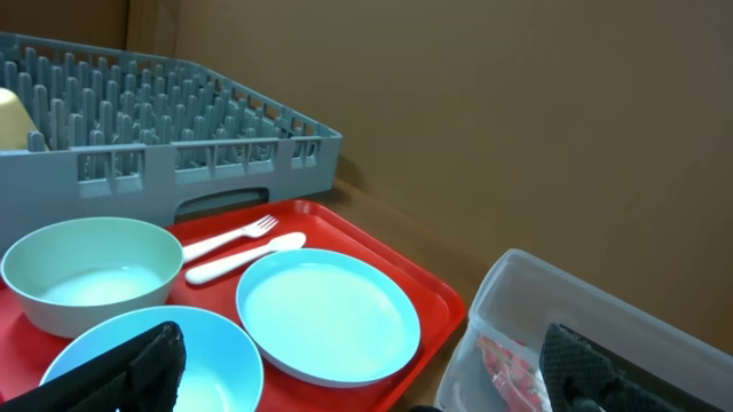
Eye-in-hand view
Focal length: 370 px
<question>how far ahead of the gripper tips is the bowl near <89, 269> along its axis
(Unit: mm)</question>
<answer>The bowl near <89, 269> is 205 millimetres ahead.</answer>
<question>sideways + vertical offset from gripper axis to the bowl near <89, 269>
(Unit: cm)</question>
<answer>Move the gripper 24.9 centimetres left and 12.0 centimetres down.</answer>
